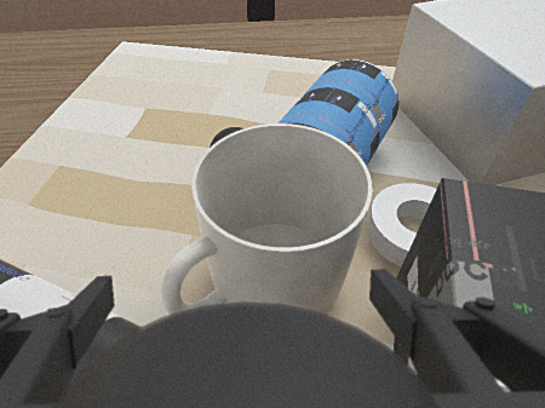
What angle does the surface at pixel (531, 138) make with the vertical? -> Roughly 0 deg.
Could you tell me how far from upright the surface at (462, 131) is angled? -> Roughly 0 deg.
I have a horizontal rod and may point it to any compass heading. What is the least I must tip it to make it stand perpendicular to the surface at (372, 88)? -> Roughly 60 deg.
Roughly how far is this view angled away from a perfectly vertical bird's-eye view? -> Roughly 42 deg.
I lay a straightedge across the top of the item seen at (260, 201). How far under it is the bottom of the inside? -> Roughly 3.5 inches.
